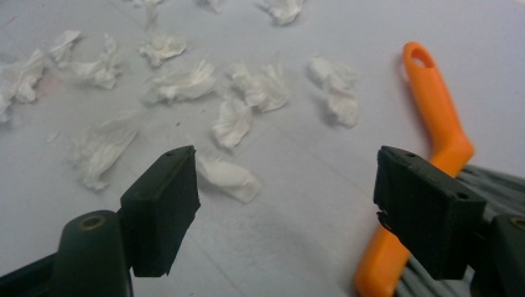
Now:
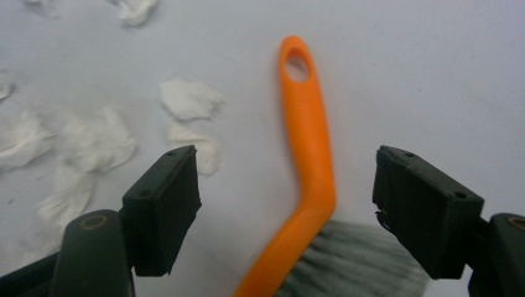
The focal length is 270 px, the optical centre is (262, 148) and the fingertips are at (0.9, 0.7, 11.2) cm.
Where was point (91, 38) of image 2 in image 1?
[247, 28]
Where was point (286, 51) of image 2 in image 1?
[411, 50]
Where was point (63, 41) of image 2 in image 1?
[225, 27]
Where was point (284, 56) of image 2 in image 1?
[409, 52]
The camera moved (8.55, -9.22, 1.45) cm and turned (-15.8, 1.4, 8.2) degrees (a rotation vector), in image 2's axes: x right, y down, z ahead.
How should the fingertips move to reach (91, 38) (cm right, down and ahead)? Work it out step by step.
Match in image 1: (247, 28)
Lens distortion: small
Corrected for the turn = (247, 28) rotated by (15.8, -1.4, -8.2) degrees = (211, -72)
Disparity in x = 211 - 91 = 120 px
Pixels from centre = 211 - 262 = -51 px
Depth = (focal length * move right - pixels from centre * move ahead) / disparity = (270 * 8.55 - (-51) * 1.45) / 120 = (2308.5 - (-73.95)) / 120 = 2382.45 / 120 = 19.9 cm
Right of the camera: about -12.8 cm
Down from the camera: about -8.1 cm
From the fingertips = (right, down, depth) - fingertips = (-12.8, -8.1, 19.9) - (0.9, 0.7, 11.2) = (-13.7, -8.8, 8.7) cm
Between the fingers? no
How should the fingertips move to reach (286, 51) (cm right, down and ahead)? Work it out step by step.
Match in image 1: (411, 50)
Lens distortion: small
Corrected for the turn = (411, 50) rotated by (15.8, -1.4, -8.2) degrees = (403, -69)
Disparity in y = -69 - 51 = -120 px
Pixels from centre = -69 - 148 = -217 px
Depth = (focal length * move down - pixels from centre * move ahead) / disparity = (270 * (-9.22) - (-217) * 1.45) / (-120) = (-2489.4 - (-314.65)) / (-120) = -2174.75 / (-120) = 18.1 cm
Right of the camera = (x - centre x) * depth / focal length = (286 - 262) * 18.1 / 270 = 1.6 cm
Down from the camera = (y - centre y) * depth / focal length = (51 - 148) * 18.1 / 270 = -6.5 cm
From the fingertips = (right, down, depth) - fingertips = (1.6, -6.5, 18.1) - (0.9, 0.7, 11.2) = (0.7, -7.2, 6.9) cm
Between the fingers? no
